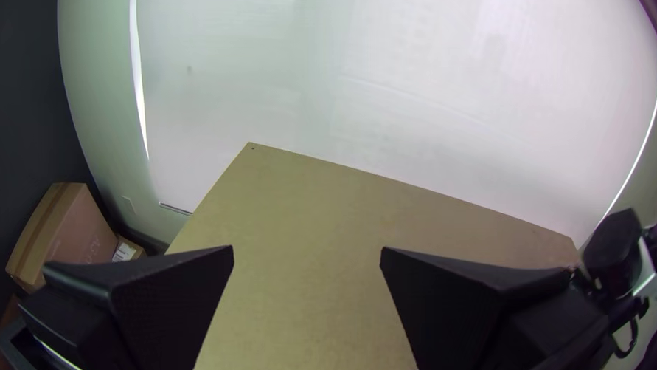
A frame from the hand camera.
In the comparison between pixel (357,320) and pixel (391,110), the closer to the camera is pixel (357,320).
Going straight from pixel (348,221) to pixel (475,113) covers 400mm.
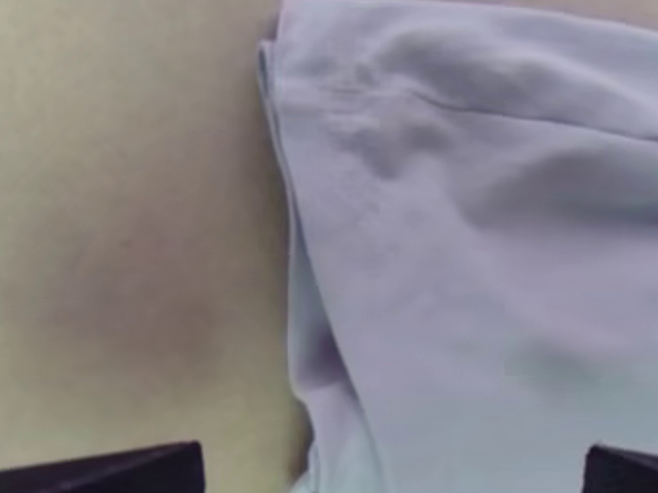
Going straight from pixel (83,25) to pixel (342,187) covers 83mm.
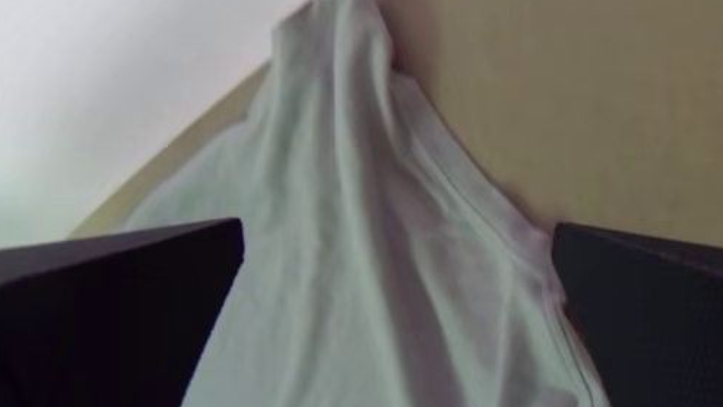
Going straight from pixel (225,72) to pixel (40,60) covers 226mm.
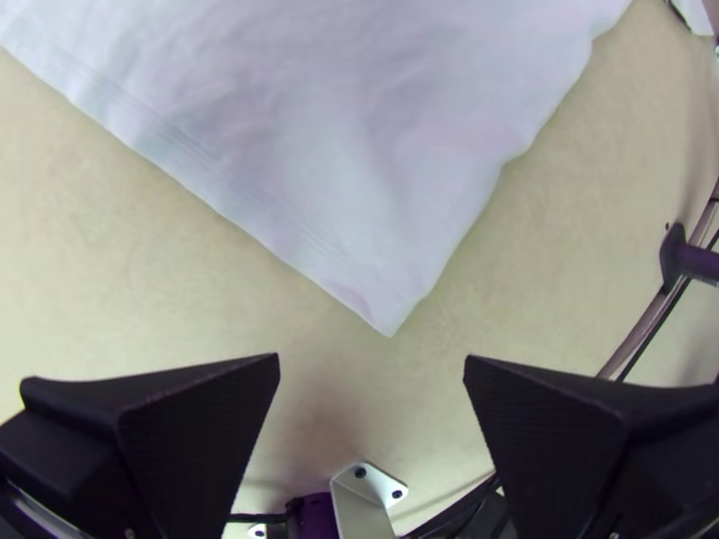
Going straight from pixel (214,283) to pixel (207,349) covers 34mm.
